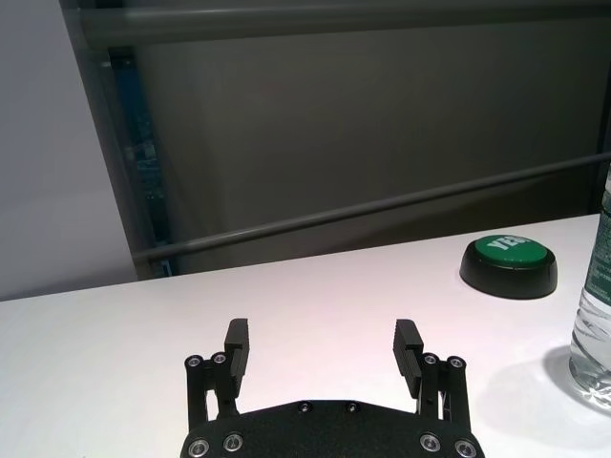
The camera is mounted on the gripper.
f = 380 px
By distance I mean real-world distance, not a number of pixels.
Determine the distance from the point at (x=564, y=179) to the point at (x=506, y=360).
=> 1190 millimeters
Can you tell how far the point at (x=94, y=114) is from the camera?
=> 430 millimeters
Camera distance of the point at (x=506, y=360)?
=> 283 millimeters
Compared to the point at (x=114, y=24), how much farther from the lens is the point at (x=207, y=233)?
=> 396 millimeters
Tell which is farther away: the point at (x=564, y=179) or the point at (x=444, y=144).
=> the point at (x=564, y=179)
